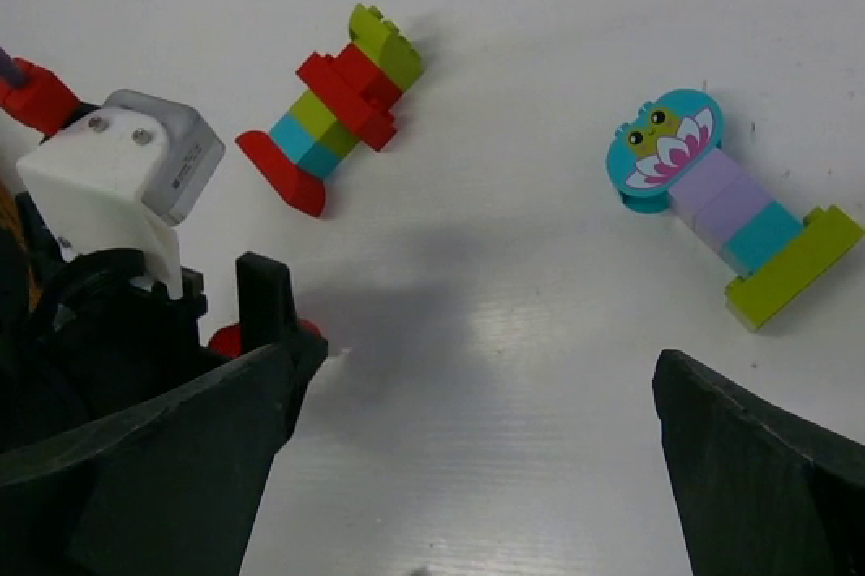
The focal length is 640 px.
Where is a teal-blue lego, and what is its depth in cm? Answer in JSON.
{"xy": [773, 227], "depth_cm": 29.2}
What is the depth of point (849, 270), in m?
0.308
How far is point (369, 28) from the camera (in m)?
0.363
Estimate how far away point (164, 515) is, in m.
0.097
